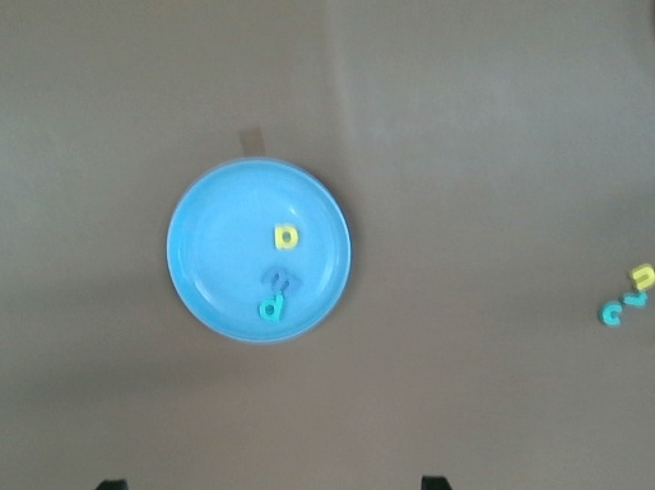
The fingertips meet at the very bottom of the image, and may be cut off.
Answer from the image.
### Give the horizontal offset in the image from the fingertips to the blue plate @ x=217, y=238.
Around 3.6 inches to the left.

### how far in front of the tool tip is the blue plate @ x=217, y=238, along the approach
15.3 inches.

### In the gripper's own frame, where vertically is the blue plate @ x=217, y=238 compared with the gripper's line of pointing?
Looks like 3.8 inches up.

